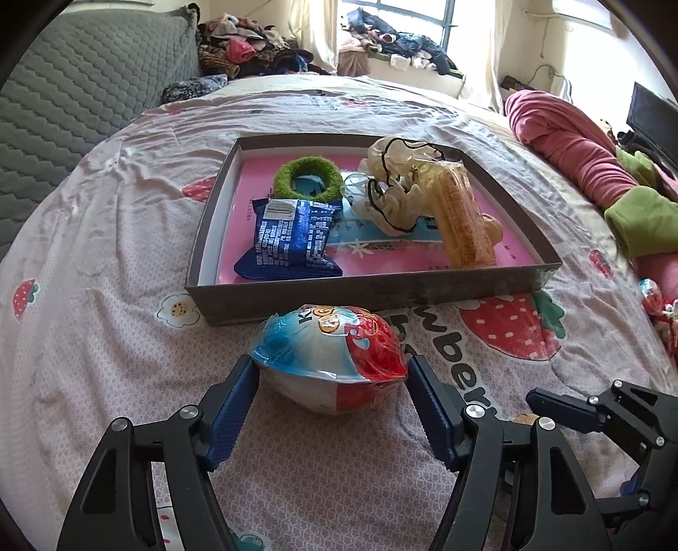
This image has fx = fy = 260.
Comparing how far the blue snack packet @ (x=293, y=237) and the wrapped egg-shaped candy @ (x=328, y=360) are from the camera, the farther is the blue snack packet.
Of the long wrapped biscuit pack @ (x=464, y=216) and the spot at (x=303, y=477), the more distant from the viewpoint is the long wrapped biscuit pack @ (x=464, y=216).
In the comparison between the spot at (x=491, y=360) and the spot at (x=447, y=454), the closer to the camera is the spot at (x=447, y=454).
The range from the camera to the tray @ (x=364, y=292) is 15 centimeters.
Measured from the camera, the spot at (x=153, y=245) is 18 centimeters away.
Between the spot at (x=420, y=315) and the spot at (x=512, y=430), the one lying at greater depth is the spot at (x=420, y=315).
